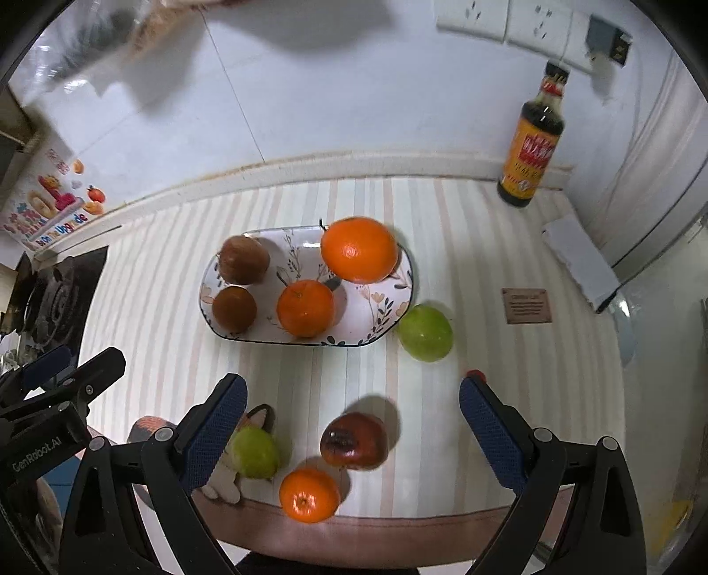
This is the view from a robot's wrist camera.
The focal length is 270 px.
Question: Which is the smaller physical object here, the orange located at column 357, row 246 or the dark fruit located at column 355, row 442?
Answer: the dark fruit

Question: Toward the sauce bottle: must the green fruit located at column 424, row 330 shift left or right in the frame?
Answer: right

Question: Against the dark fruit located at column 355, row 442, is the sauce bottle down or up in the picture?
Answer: up

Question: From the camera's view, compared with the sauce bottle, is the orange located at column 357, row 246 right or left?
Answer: left

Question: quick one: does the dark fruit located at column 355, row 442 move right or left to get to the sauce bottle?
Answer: right

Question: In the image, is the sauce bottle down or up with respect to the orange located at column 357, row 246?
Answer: up

